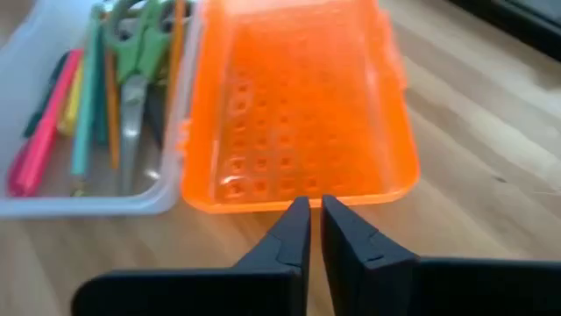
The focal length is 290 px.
Measured from the camera, the farther of the orange gridded lid at <297, 106> and pixel <91, 239> is the orange gridded lid at <297, 106>.
Measured from the camera, the farther of the green-handled scissors at <144, 44> and pixel <57, 184> is the green-handled scissors at <144, 44>.
The distance between the lens and pixel <189, 51> is eight inches.
